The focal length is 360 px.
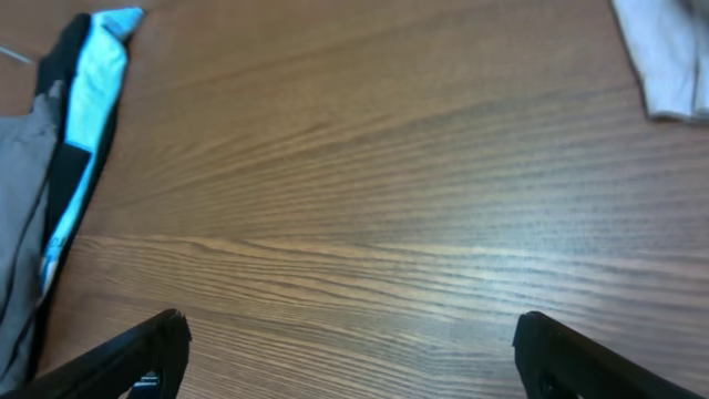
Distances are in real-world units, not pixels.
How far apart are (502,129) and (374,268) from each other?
0.494 ft

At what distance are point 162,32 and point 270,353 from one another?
0.520 meters

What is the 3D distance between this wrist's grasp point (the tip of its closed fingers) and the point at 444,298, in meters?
0.188

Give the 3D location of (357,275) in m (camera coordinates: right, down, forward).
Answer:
(0.005, 0.065, 0.301)

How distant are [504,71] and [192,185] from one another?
35.4 centimetres

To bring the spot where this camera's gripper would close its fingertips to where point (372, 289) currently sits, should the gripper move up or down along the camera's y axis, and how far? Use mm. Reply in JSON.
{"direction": "down", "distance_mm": 40}

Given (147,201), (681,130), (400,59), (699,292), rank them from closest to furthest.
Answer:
(699,292) < (681,130) < (400,59) < (147,201)

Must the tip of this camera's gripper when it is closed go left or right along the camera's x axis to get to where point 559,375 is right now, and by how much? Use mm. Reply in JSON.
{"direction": "right", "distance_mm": 44}

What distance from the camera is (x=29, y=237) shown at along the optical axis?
1.604 ft

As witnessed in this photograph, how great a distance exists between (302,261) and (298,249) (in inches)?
0.46

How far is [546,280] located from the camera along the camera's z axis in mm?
239

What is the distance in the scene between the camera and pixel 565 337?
0.074 metres

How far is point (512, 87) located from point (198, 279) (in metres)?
0.352

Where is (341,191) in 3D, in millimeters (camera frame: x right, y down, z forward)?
(-9, -6, 332)

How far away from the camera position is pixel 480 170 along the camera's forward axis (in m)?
0.280

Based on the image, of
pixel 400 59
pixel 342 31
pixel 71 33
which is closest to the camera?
pixel 400 59

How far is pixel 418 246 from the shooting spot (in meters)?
0.285

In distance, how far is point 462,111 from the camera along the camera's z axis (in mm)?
301

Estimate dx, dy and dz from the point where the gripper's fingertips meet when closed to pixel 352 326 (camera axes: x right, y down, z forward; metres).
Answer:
(0.002, 0.069, 0.196)

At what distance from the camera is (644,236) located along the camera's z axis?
222 millimetres

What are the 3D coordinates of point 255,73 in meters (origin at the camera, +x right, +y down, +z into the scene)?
(-0.116, -0.150, 0.432)

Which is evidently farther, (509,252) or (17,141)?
(17,141)

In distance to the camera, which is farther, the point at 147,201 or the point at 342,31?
the point at 147,201

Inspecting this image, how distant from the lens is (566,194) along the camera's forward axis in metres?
0.248

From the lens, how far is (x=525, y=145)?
27.0cm

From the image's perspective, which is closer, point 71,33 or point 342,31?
point 342,31

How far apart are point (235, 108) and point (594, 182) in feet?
1.221
